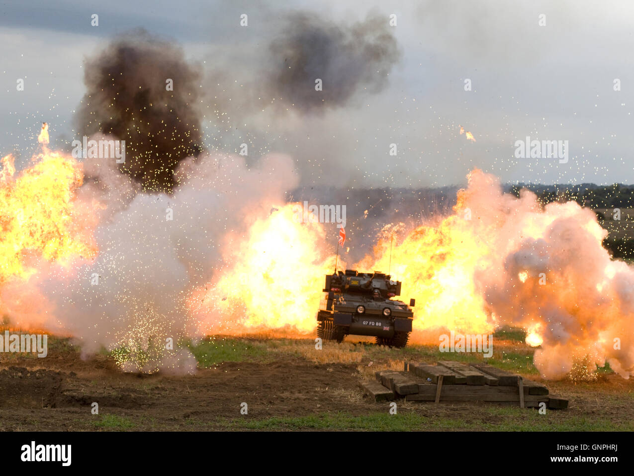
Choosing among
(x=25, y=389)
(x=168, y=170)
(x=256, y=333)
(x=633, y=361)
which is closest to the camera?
(x=25, y=389)

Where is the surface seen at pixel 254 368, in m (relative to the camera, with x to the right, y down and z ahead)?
(-1.75, 3.67, 21.96)

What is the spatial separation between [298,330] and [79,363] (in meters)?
13.1

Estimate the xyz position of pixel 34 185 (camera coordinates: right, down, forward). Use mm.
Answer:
(-13012, -2413, 35850)

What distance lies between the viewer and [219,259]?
94.2 ft

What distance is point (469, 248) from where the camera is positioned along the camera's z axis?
33.3 m

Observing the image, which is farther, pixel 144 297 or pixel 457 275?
pixel 457 275

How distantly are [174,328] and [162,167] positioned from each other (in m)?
26.1

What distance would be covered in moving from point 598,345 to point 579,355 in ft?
1.81

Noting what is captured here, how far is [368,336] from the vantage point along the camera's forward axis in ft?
107

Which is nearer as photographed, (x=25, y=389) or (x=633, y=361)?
(x=25, y=389)

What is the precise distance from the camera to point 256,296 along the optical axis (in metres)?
33.2

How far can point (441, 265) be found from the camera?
3386cm

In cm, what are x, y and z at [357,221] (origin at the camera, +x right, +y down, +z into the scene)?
(309, -126, 5905)

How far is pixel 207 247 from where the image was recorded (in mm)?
25932

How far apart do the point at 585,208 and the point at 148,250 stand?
12.3m

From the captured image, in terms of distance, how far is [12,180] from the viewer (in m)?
35.9

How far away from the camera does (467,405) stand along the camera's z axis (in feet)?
55.2

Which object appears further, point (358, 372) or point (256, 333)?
point (256, 333)

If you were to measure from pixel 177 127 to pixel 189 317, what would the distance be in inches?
991

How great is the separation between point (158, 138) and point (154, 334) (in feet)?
84.7

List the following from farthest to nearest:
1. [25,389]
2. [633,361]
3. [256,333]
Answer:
[256,333] → [633,361] → [25,389]

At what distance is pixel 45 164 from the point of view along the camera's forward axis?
3644 cm
